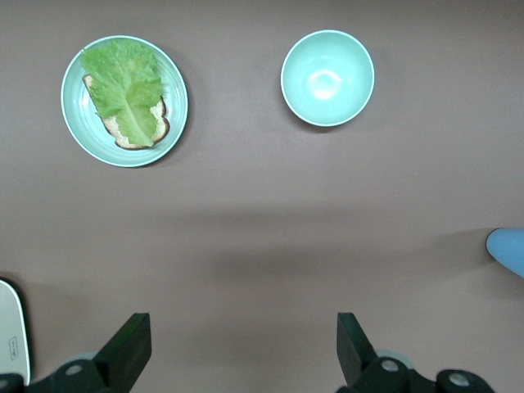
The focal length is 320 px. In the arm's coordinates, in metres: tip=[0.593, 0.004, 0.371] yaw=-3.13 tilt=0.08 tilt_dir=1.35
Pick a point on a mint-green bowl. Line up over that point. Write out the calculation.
Mint-green bowl: pixel (328, 71)
Where the gripper would land: (262, 198)
Offset right in the image ≈ 0.108 m
Offset up in the image ≈ 0.203 m
Image right, in the arm's axes = (cos(yaw), sin(yaw)) = (cos(-3.13), sin(-3.13)) = (-1.000, -0.012)
Image up, in the arm's axes = (-sin(yaw), cos(yaw)) = (0.012, -1.000)
Move = offset right × image right + offset up × image up = 0.108 × (-1.000, -0.012) + 0.203 × (0.012, -1.000) = (-0.106, -0.204) m
Goal = tip + move = (0.593, 0.004) + (-0.106, -0.204) = (0.487, -0.200) m
Distance to move = √((-0.106)² + (-0.204)²) = 0.230 m
Lined up before the move (within 0.02 m)? 0.230 ≥ 0.02, so no
